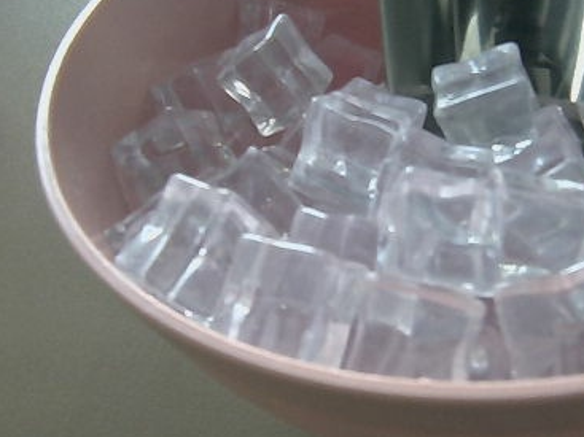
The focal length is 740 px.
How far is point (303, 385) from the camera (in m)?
0.14
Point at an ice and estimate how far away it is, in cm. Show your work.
Pixel: (290, 294)
Opposite edges: (227, 280), (353, 317)
Apparent size = sqrt((353 - 227)**2 + (317 - 280)**2) = 131 px
Physical size ~ 3.4 cm
Distance from the camera = focal length * physical size / apparent size = 740 * 3.4 / 131 = 19.2 cm
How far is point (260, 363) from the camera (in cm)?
14.0
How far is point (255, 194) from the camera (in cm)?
21.3
